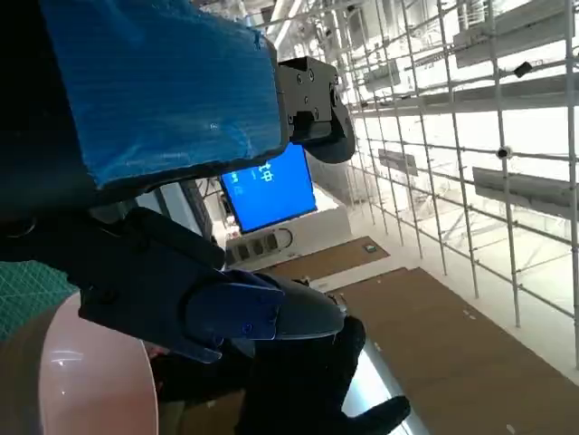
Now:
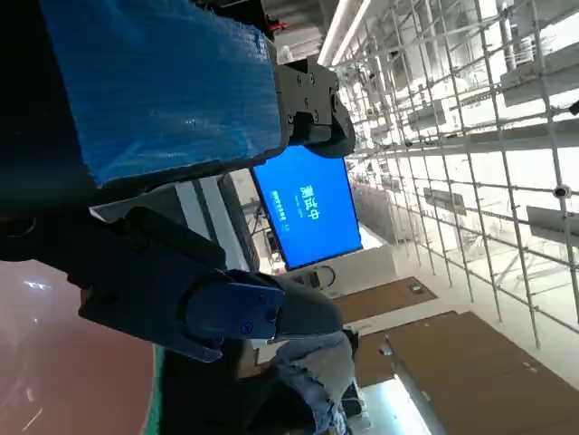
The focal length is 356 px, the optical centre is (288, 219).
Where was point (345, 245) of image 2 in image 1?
[299, 206]
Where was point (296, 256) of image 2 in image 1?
[250, 219]
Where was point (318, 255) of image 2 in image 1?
[274, 217]
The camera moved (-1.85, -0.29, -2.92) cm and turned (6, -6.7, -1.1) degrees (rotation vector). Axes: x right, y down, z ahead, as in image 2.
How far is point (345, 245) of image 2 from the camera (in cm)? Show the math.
In image 1: (299, 206)
Lens distortion: small
Without the rotation = (299, 206) rotated by (-6, 6.7, 1.1) degrees = (341, 244)
Shift in x = 341 - 345 = -4 px, too small to triangulate
Estimated depth ≈ 162.7 cm
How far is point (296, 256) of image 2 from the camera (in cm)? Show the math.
In image 1: (250, 219)
Lens distortion: small
Without the rotation = (250, 219) rotated by (-6, 6.7, 1.1) degrees = (291, 256)
Shift in x = 291 - 296 = -5 px, too small to triangulate
Estimated depth ≈ 159.6 cm
